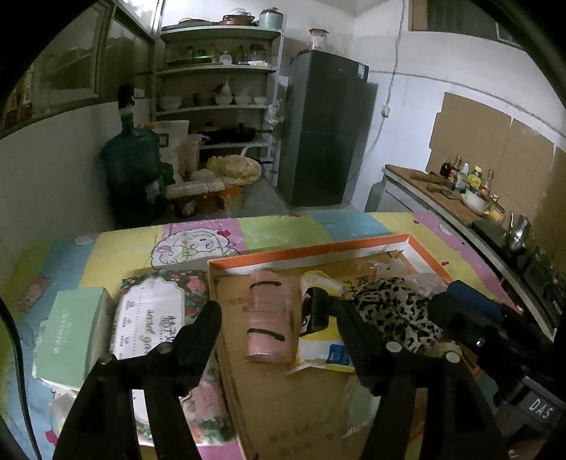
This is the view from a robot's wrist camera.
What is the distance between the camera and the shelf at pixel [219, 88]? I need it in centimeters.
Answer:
Depth: 141.9cm.
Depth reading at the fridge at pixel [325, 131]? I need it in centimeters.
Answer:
The depth is 162.3cm.
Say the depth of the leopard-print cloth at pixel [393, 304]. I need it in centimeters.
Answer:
15.7cm, roughly.
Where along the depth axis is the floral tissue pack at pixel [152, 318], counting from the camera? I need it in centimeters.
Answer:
Maybe 12.8cm.
